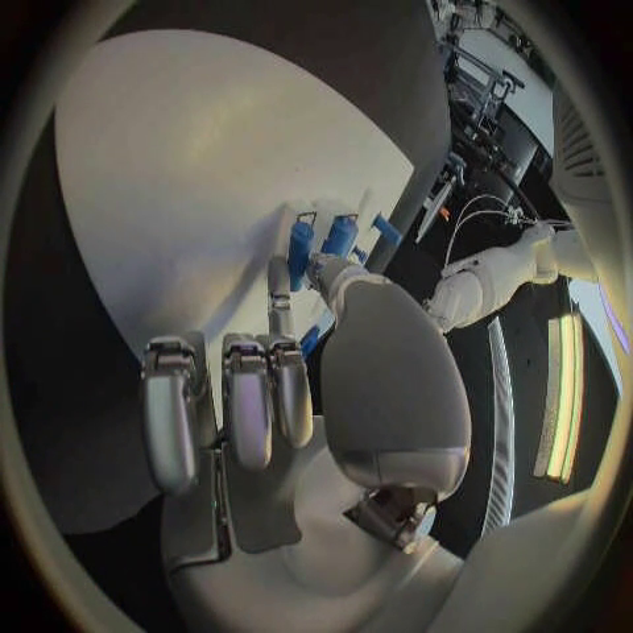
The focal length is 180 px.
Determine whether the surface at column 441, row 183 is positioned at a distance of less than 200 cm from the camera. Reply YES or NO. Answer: YES
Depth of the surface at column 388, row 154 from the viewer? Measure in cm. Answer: 15.3
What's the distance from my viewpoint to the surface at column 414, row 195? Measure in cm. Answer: 35.6
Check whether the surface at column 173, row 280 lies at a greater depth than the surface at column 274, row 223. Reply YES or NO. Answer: NO
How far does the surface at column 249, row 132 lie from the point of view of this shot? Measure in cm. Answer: 6.1
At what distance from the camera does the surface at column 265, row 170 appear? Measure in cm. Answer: 8.1
